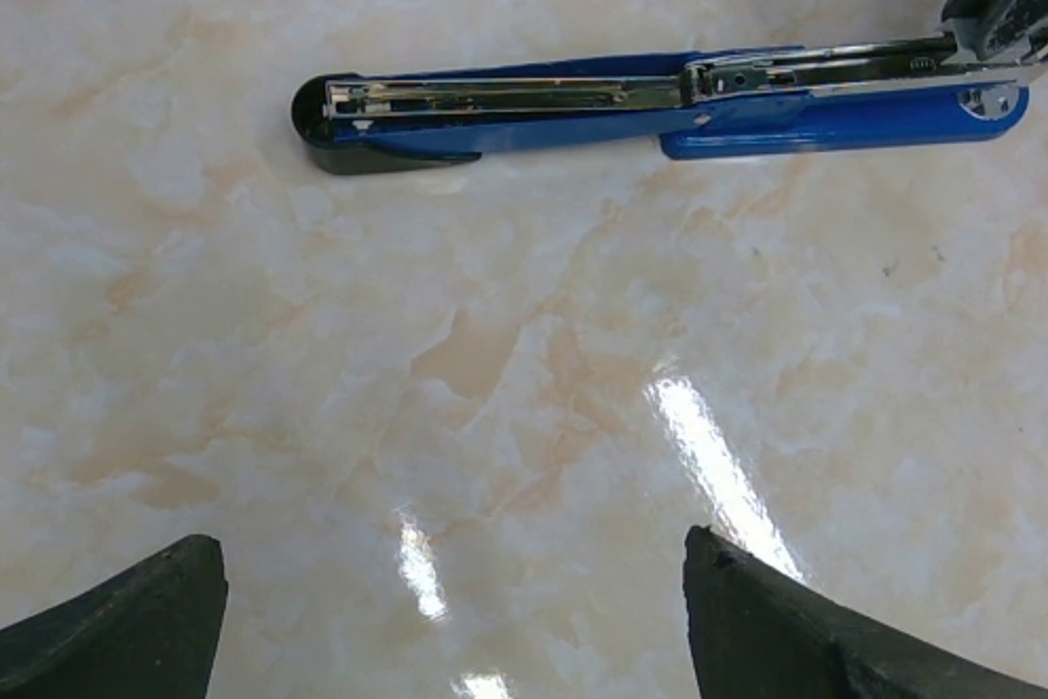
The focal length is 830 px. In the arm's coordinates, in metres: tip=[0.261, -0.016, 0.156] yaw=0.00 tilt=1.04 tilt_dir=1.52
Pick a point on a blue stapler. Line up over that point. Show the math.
Blue stapler: at (951, 87)
Spot straight below the gripper: (423, 570)
Error right in the picture: about 0.200 m
Error up in the picture: about 0.182 m
Picture right, in the arm's axes = (cos(yaw), sin(yaw)) = (cos(0.00), sin(0.00)) = (1.000, 0.000)
Picture up, in the arm's axes = (-sin(yaw), cos(yaw)) = (0.000, 1.000)
Move = error right * picture right + error up * picture up = 0.200 * (1.000, 0.000) + 0.182 * (0.000, 1.000) = (0.200, 0.182) m
New position = tip + move = (0.261, -0.016) + (0.200, 0.182) = (0.461, 0.166) m
Length of the move = sqrt(0.200^2 + 0.182^2) = 0.270 m
Lined up before moving (within 0.02 m)? 0.270 >= 0.02, so no
